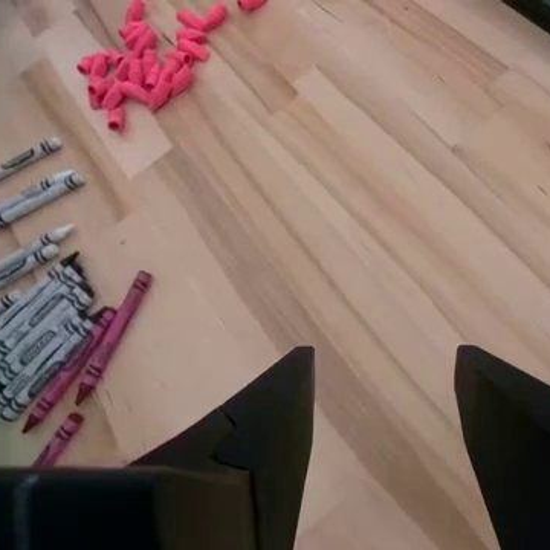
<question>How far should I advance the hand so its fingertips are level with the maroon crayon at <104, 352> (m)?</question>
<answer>Around 0.181 m.</answer>
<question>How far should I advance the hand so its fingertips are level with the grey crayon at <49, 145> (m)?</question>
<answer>Around 0.305 m.</answer>
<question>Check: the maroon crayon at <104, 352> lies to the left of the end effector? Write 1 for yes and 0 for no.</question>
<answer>1</answer>
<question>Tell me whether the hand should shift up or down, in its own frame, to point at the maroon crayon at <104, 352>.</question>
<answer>Down.</answer>
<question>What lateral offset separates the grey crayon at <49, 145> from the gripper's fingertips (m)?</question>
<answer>Left by 0.242 m.</answer>
